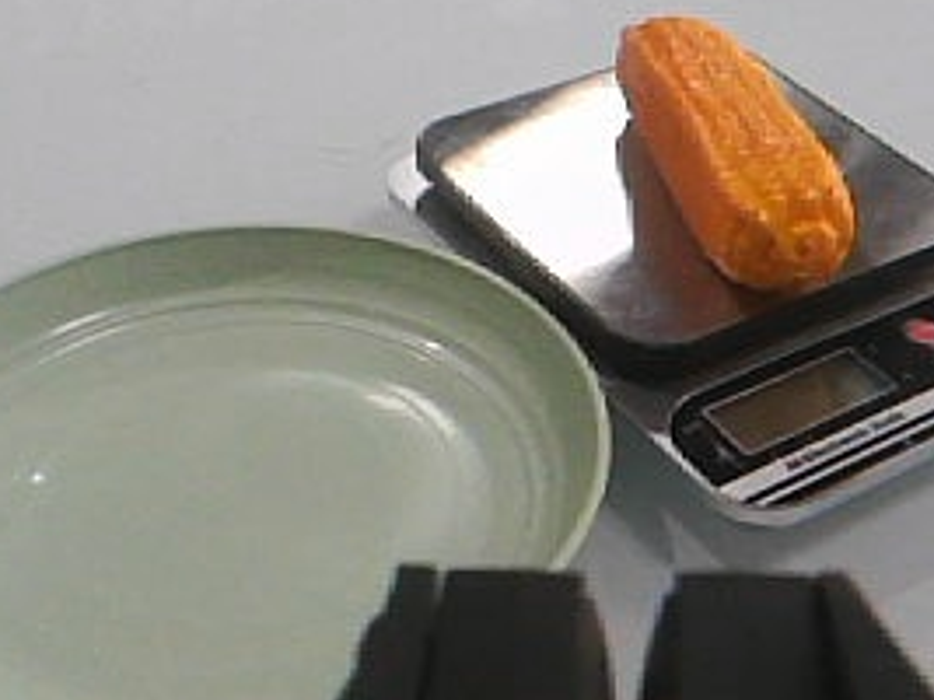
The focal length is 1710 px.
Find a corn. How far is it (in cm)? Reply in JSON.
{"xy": [760, 194], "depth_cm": 47.0}
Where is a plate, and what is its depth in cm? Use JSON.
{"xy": [124, 505], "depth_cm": 45.0}
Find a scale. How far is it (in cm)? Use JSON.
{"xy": [792, 400], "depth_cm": 47.3}
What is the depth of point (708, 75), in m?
0.52
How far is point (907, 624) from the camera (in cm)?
43.8
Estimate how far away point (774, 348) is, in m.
0.49
